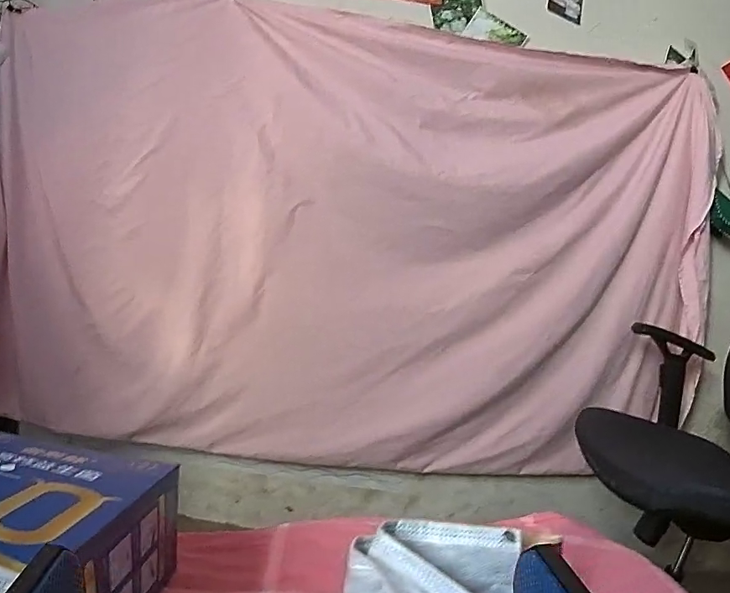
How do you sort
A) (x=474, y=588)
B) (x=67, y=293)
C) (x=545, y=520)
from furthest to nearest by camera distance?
(x=67, y=293) → (x=545, y=520) → (x=474, y=588)

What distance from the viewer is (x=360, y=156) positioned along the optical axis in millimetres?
1138

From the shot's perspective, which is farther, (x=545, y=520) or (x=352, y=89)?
(x=352, y=89)

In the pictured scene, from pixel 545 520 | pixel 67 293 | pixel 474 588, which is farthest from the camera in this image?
pixel 67 293

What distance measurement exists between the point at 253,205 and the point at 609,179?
0.86m

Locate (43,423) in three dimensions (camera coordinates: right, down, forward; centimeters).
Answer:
(-78.8, 28.4, 106.3)

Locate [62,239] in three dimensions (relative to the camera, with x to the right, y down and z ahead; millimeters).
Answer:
(-699, -165, 1068)

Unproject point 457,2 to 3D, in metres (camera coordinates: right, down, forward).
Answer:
(0.259, -0.773, 1.171)

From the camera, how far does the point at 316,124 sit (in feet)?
3.73

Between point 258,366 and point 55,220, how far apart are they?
606mm

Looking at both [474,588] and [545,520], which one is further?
[545,520]

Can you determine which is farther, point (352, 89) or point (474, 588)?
point (352, 89)

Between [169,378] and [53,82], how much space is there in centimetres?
81.9

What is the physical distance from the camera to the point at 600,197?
3.823 ft

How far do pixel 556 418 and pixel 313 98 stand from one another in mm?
927

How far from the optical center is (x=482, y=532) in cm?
22.1

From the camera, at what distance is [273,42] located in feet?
3.72

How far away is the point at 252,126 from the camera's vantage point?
1131 mm

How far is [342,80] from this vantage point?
114.2 cm

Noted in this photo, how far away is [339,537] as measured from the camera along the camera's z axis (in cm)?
31.5

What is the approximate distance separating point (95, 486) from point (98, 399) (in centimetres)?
101.7

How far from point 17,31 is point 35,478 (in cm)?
137.3

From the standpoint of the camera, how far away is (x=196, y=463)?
1.17 m
